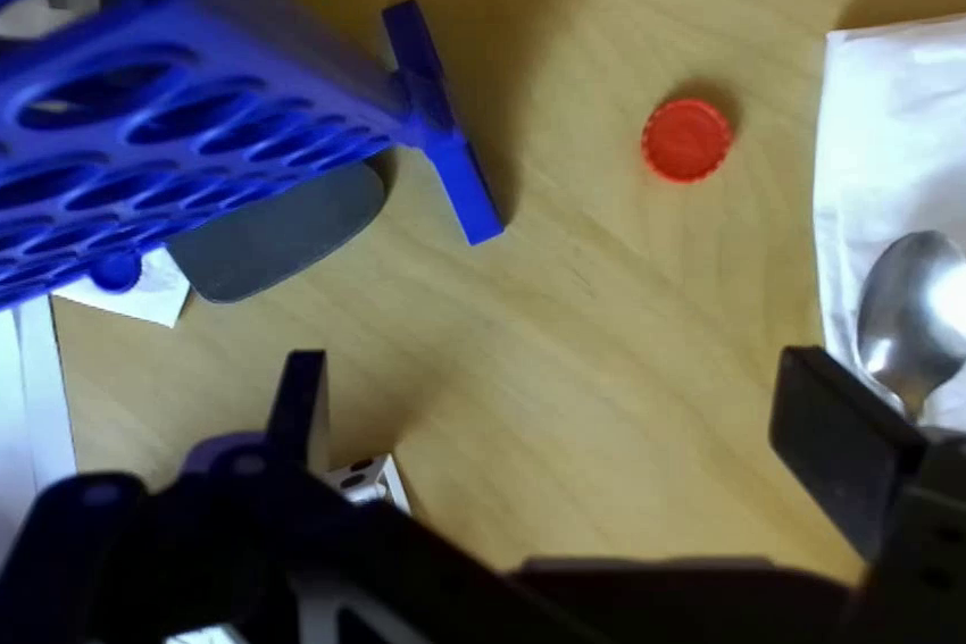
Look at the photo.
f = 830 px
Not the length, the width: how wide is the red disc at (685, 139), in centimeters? Around 3.2 cm across.
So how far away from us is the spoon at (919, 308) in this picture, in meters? I'd estimate 0.295 m.
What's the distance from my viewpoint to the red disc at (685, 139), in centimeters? The depth is 32.0 cm.
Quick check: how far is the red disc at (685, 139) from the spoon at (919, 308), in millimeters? Looks like 101 mm.
